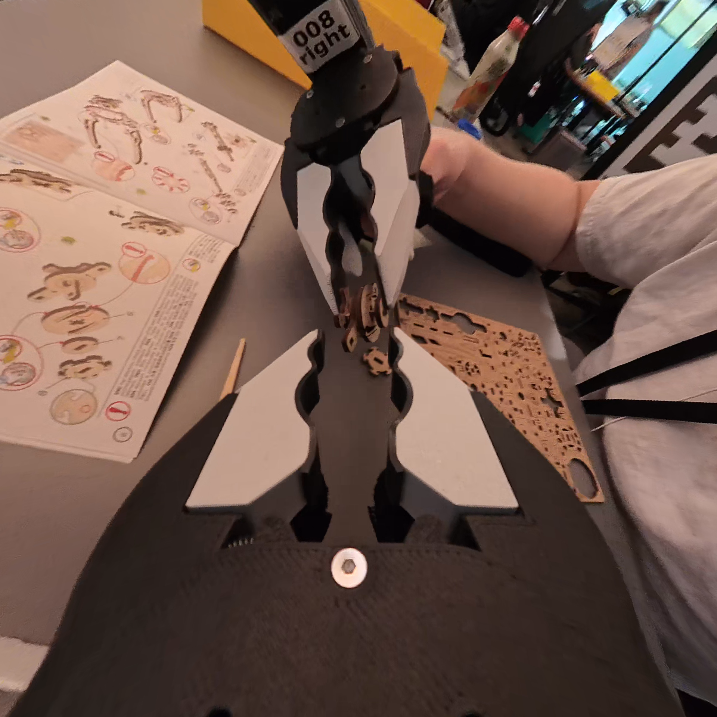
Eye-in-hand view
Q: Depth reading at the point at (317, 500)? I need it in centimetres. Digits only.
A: 15.5
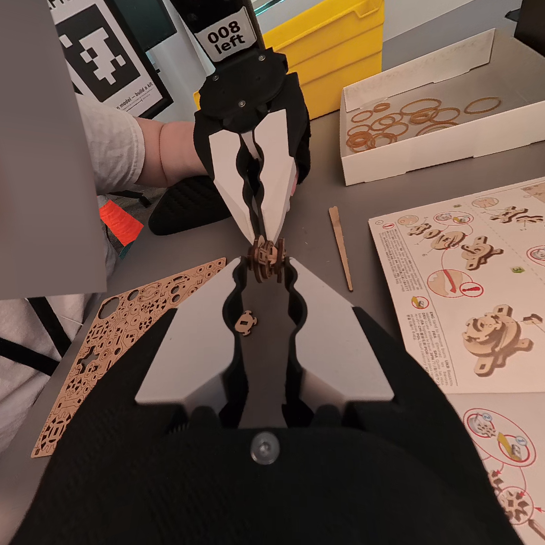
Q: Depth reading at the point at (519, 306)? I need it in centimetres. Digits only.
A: 12.7
